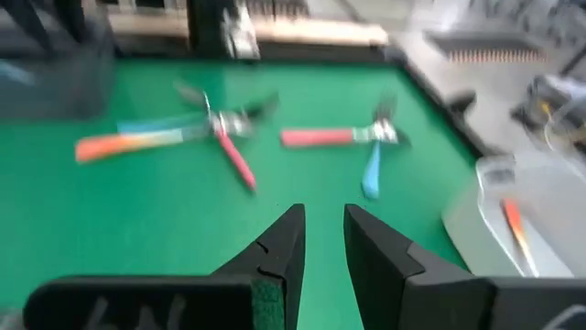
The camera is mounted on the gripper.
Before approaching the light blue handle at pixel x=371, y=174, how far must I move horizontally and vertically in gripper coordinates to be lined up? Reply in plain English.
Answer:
To center the light blue handle at pixel x=371, y=174 on the tool axis, the gripper moves 0.089 m right and 0.093 m down.
